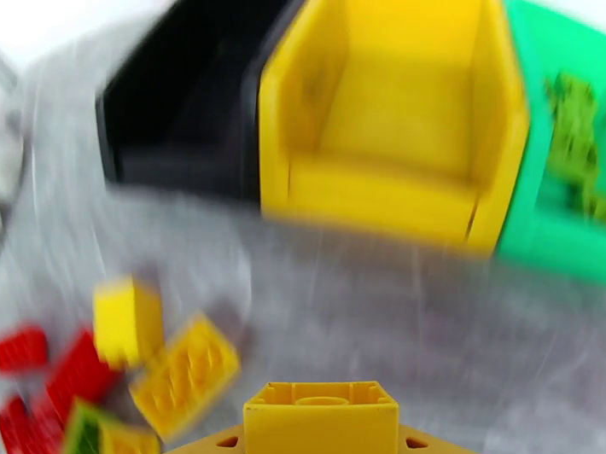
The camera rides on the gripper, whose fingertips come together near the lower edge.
Query: how far ahead of the gripper tips is the yellow bin at (370, 201) along its axis
Report lengths in centimetres.
Result: 10.4 centimetres or so.
Query: Gripper needs to face the yellow bin at (370, 201). What's the shift across and up/down? Report lengths in centimetres.
Result: Correction is 2.2 centimetres to the right and 3.3 centimetres up.
Query: How far into the scene is the yellow block at (322, 445), counting from the camera? Report lengths in centimetres.
Result: Estimated at 5.6 centimetres.
Query: teleop check: sideways distance from claw to the yellow block at (322, 445)? Report lengths in centimetres.
Result: I'd say 0.2 centimetres to the left.
